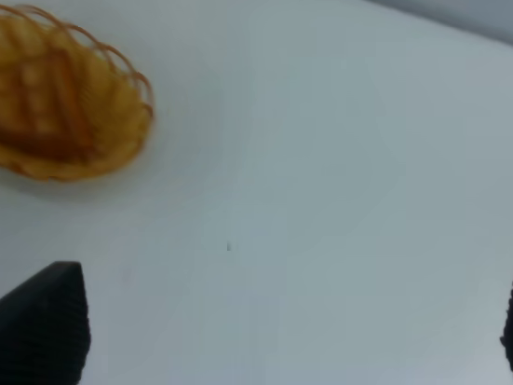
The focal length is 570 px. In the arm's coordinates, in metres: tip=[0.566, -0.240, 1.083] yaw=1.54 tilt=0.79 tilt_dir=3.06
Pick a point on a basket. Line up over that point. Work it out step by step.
Basket: at (128, 128)
Spot straight below the gripper: (255, 370)
Error right in the image ≈ -0.100 m
Error up in the image ≈ 0.171 m
Image right, in the arm's axes = (cos(yaw), sin(yaw)) = (cos(1.54), sin(1.54)) = (0.031, 1.000)
Image up, in the arm's axes = (-sin(yaw), cos(yaw)) = (-1.000, 0.031)
Move = error right × image right + error up × image up = -0.100 × (0.031, 1.000) + 0.171 × (-1.000, 0.031) = (-0.174, -0.095) m
New position = tip + move = (0.566, -0.240) + (-0.174, -0.095) = (0.392, -0.335) m
Distance to move = √((-0.174)² + (-0.095)²) = 0.198 m
Already lined up (within 0.02 m)? 0.198 ≥ 0.02, so no
